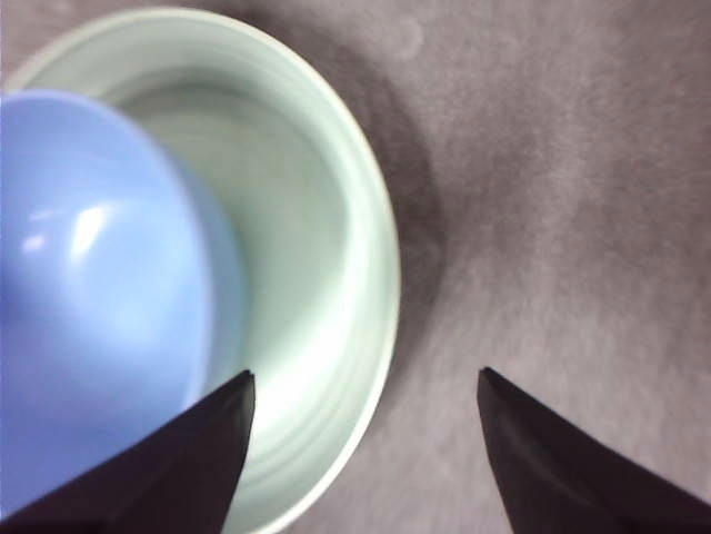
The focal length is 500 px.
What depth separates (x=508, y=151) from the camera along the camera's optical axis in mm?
175

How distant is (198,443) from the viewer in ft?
0.294

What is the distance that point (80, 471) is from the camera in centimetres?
18.3

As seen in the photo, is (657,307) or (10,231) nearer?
(657,307)

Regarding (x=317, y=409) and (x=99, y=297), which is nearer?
(x=317, y=409)

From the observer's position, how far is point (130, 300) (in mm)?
216

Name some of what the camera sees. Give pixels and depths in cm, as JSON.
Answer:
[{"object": "bowl", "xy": [90, 289], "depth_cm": 21.9}]

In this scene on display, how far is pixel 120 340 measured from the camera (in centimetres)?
21.6

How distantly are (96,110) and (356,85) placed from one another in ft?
0.299

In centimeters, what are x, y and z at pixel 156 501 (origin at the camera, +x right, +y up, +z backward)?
(-3.2, -3.6, -7.7)

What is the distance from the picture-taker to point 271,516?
175 mm

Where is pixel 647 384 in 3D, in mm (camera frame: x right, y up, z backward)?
(91, -38, -161)

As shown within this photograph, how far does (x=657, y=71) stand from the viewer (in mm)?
162

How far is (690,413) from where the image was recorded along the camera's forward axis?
15.8 cm

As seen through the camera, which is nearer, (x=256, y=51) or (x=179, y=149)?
(x=256, y=51)

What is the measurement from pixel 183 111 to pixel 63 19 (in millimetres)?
83

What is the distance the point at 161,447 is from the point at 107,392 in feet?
0.471

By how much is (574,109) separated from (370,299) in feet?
0.310
